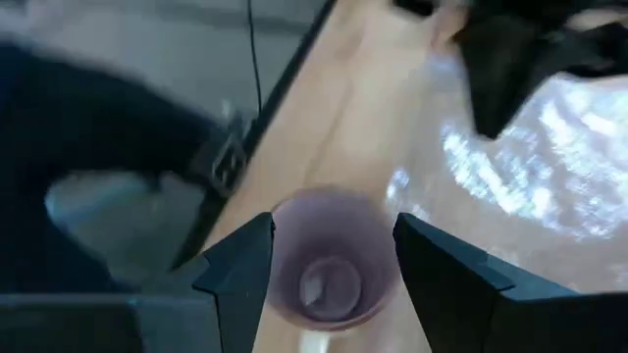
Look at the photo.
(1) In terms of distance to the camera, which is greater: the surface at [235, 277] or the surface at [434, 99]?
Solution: The surface at [434, 99].
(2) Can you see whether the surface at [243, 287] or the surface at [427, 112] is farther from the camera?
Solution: The surface at [427, 112].
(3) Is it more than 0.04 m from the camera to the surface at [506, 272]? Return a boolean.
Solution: True
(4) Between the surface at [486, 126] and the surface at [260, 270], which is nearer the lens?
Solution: The surface at [260, 270].
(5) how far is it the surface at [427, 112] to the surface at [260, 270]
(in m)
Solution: Approximately 0.290 m.
